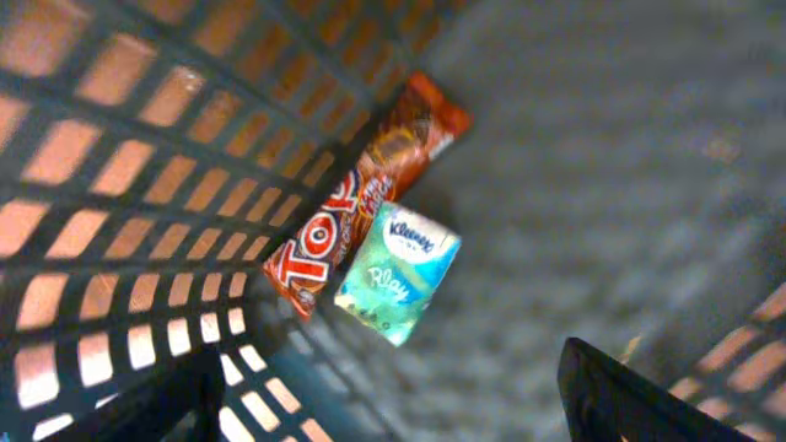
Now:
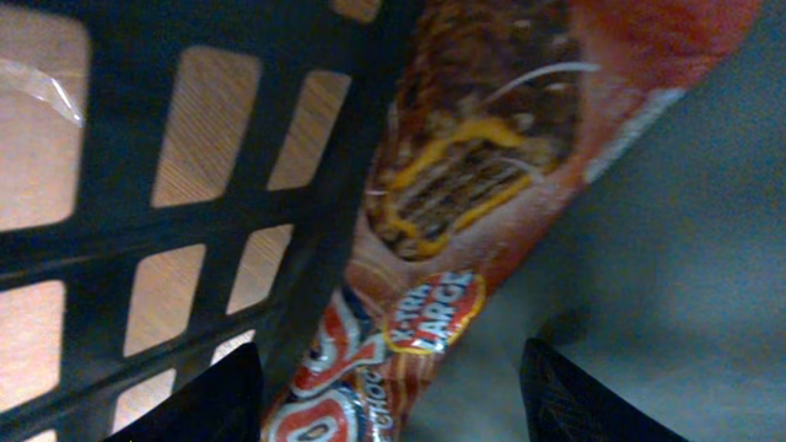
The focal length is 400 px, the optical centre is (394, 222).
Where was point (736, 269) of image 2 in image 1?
[466, 196]
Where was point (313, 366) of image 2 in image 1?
[334, 196]
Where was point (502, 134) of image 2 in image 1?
[409, 137]
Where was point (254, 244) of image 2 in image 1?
[324, 156]
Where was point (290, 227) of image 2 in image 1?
[334, 157]
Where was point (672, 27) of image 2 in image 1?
[452, 124]
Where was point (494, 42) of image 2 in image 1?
[411, 115]
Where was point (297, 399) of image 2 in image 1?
[323, 210]
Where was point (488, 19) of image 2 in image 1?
[411, 110]
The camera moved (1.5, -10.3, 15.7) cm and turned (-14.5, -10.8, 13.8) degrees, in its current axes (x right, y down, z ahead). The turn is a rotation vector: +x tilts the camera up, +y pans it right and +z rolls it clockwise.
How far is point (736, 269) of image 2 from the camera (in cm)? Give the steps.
Match in image 1: (466, 196)
Lens distortion: small
With the camera's turn undone = (466, 196) rotated by (14.5, 10.8, -13.8) degrees = (531, 58)
Shift in y = 58 - 269 = -211 px
Pixels from centre = 58 - 222 = -164 px
Depth = (focal length × move down - pixels from centre × move ahead) / shift = (400 × (-10.3) - (-164) × 15.7) / (-211) = (-4120 - (-2574.8)) / (-211) = -1545.2 / (-211) = 7.3 cm
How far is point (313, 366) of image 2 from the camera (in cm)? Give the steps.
Match in image 1: (334, 196)
Lens distortion: small
With the camera's turn undone = (334, 196) rotated by (14.5, 10.8, -13.8) degrees = (391, 99)
Shift in y = 99 - 366 = -267 px
Pixels from centre = 99 - 222 = -123 px
Depth = (focal length × move down - pixels from centre × move ahead) / shift = (400 × (-10.3) - (-123) × 15.7) / (-267) = (-4120 - (-1931.1)) / (-267) = -2188.9 / (-267) = 8.2 cm
